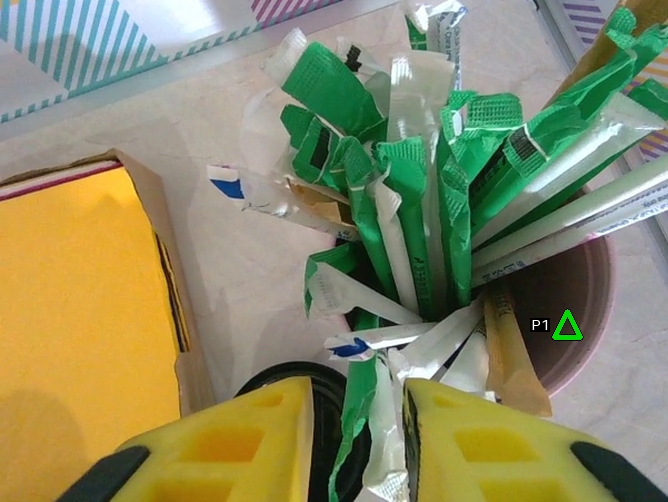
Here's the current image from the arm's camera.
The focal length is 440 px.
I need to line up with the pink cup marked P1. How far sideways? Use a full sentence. The left/right gap between the gripper fingers and the pink cup marked P1 measures 8.2 cm to the right.
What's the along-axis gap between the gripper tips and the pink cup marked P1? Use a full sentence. To be level with the pink cup marked P1, the gripper must still advance 6.8 cm.
